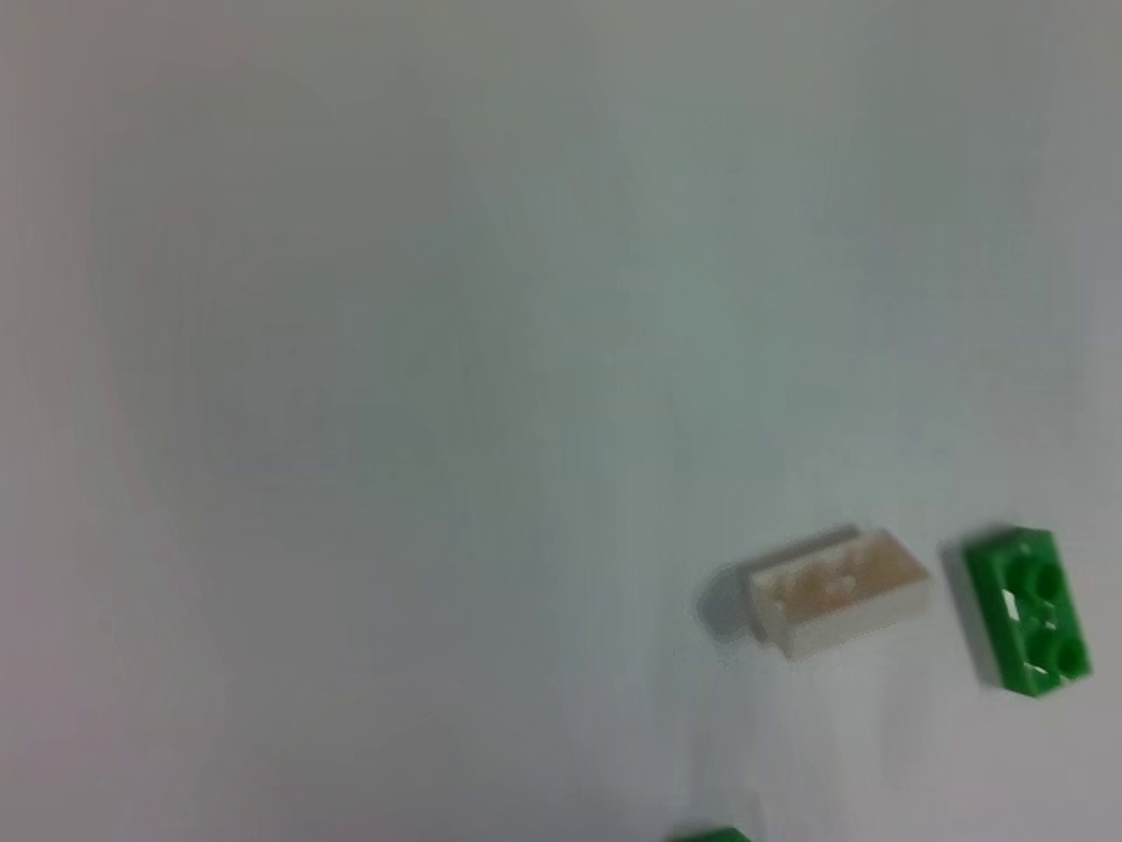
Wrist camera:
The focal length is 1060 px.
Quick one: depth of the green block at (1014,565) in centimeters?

about 22.1 centimeters

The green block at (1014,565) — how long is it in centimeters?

about 3.3 centimeters

